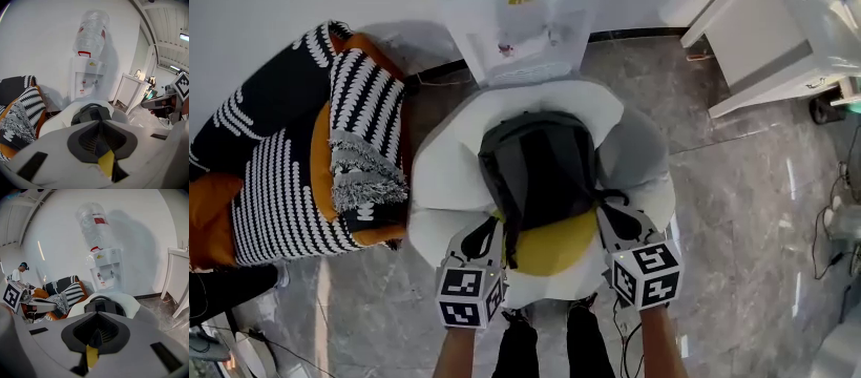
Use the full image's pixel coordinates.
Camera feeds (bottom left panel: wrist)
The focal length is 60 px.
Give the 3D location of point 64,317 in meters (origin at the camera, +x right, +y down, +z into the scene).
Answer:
(-0.326, 0.363, 0.507)

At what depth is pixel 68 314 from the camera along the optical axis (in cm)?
51.2

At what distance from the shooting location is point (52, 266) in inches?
39.35

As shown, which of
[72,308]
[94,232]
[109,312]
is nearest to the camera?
[109,312]

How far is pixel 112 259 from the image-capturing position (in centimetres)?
36.3

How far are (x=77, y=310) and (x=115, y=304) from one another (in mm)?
370

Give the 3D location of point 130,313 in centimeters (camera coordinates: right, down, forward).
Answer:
(24.7, 20.9, 31.5)

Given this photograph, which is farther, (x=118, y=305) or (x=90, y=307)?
(x=90, y=307)

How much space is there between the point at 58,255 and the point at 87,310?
101.1 centimetres

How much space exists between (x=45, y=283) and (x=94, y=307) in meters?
1.83

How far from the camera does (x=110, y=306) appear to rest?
0.31 meters

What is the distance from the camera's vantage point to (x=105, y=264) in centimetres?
39.8

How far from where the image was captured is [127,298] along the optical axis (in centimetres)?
35.8

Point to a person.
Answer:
(18,274)

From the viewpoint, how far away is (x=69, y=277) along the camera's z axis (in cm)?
94.0

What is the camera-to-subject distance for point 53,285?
1.15 meters

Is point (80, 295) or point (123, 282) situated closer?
point (123, 282)

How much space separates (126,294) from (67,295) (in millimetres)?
611
